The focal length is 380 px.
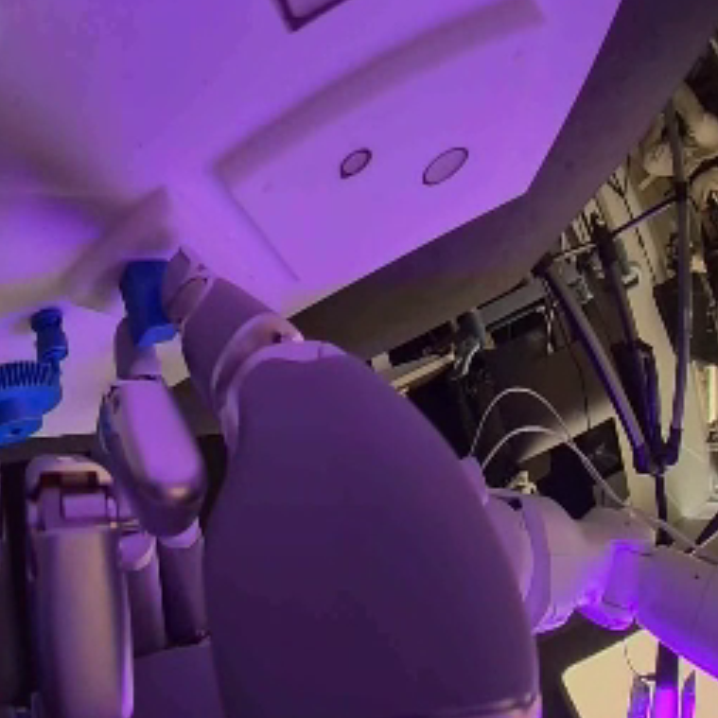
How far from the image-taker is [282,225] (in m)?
0.142

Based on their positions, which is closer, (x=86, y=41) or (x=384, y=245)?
(x=86, y=41)

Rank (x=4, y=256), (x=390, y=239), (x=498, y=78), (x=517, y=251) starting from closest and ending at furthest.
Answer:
(x=4, y=256) < (x=498, y=78) < (x=390, y=239) < (x=517, y=251)

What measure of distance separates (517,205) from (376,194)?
0.187 metres

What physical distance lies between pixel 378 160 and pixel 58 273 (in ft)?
0.389

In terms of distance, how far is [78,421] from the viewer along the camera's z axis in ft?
0.785

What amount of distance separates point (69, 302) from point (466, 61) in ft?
0.508

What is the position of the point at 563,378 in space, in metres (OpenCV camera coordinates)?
(0.771, 0.040, 1.386)

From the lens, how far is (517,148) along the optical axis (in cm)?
18.6

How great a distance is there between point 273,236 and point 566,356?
1.466 metres

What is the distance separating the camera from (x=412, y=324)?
1.767 feet

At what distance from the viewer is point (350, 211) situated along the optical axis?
0.161 m

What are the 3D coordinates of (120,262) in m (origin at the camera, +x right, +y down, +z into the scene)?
(-0.076, -0.028, 0.108)

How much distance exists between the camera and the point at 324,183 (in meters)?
0.132

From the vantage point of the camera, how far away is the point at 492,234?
33.2 centimetres

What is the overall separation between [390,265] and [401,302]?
0.120 m

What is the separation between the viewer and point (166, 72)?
0.237 feet

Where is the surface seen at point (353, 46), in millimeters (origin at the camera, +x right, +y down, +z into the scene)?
(3, -69, 96)

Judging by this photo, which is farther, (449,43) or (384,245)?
(384,245)

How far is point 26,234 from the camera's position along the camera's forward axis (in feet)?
0.260

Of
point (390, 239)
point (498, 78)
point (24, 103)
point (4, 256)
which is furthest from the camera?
point (390, 239)

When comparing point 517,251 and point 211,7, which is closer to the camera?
point 211,7

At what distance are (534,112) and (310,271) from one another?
0.124m
